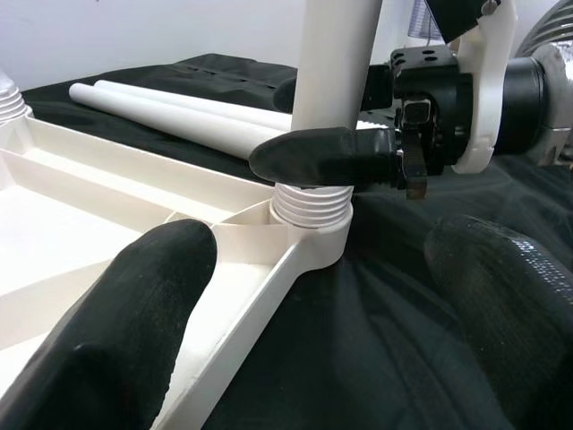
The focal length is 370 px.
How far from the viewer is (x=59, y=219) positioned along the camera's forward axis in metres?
0.231

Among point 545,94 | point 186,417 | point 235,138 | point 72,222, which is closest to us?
point 186,417

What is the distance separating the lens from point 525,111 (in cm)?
15.8

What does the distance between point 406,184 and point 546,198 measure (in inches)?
8.91

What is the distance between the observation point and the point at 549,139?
0.527 ft

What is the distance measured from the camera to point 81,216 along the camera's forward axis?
0.235m

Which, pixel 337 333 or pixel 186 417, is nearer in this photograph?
pixel 186 417

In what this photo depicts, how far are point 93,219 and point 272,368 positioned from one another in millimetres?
157

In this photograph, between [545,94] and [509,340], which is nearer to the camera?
[509,340]

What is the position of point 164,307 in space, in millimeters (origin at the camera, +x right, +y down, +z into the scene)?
(-25, 18, 68)

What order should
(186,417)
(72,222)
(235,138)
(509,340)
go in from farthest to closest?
(235,138) > (72,222) > (186,417) > (509,340)

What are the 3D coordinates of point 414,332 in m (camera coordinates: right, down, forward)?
(0.062, 0.062, 0.184)

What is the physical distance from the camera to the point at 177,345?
0.246 ft

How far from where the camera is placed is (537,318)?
6.1 cm

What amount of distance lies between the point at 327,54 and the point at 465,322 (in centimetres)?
13.0

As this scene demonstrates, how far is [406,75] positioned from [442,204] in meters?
0.148

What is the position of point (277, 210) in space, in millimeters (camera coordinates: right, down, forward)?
(-9, -1, 203)

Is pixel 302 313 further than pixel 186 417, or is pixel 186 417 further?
pixel 302 313

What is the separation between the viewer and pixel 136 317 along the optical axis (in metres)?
0.060

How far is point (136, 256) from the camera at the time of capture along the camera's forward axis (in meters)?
0.072

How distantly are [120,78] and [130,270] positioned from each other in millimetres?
468

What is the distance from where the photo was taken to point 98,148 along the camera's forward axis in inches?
10.58

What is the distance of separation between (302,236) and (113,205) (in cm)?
12.6
